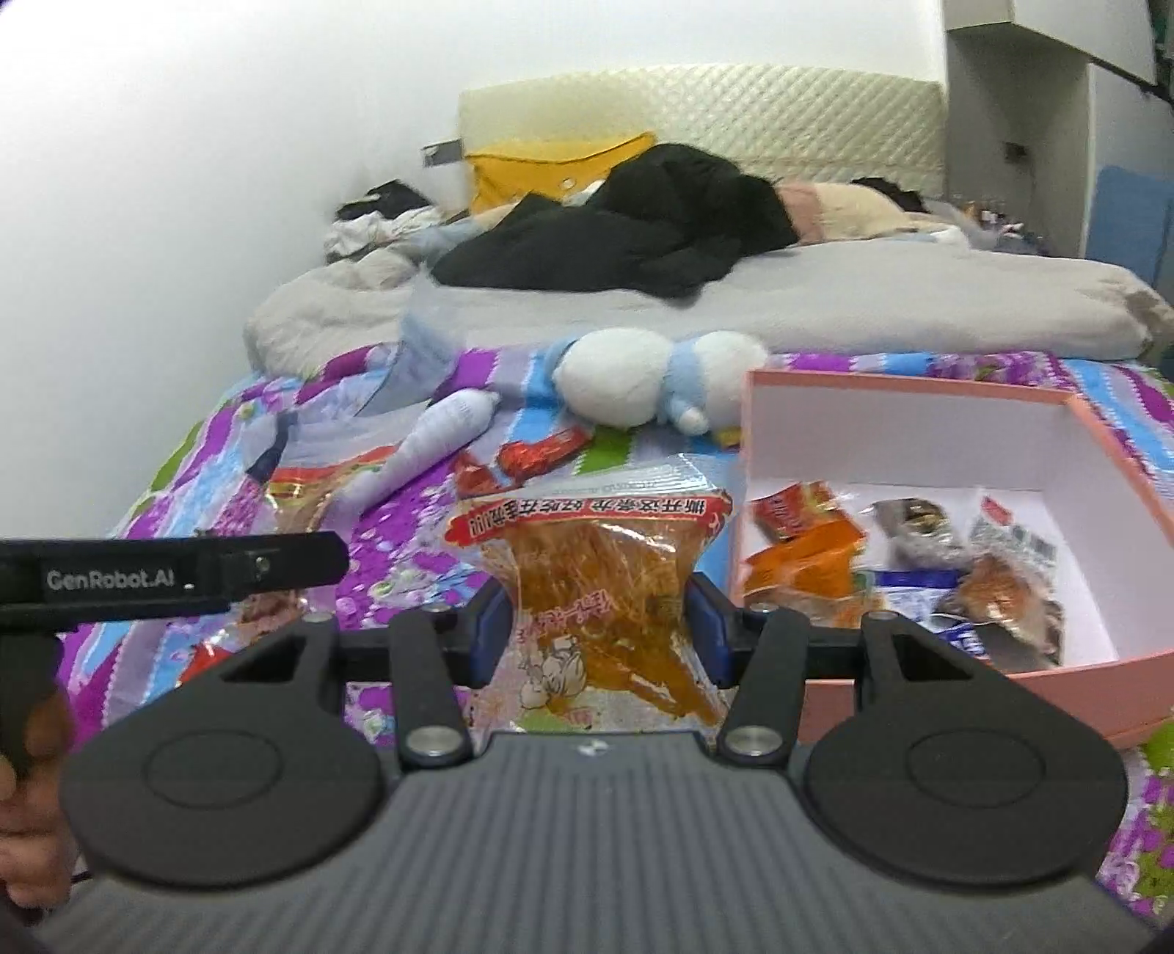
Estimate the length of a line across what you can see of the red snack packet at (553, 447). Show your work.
Physical size ≈ 10.3 cm
Edge pixels: (500, 467), (590, 434)
Size in pixels = √((590 − 500)² + (467 − 434)²) = 96 px
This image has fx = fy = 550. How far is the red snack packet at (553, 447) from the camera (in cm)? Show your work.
Distance = focal length × physical size ÷ size in pixels = 550 × 10.3 ÷ 96 = 59.0 cm
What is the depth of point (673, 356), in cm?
54.1
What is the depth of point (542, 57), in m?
1.597
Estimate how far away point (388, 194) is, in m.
1.841
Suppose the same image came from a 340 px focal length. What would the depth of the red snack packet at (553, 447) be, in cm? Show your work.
Distance = focal length × physical size ÷ size in pixels = 340 × 10.3 ÷ 96 = 36.5 cm
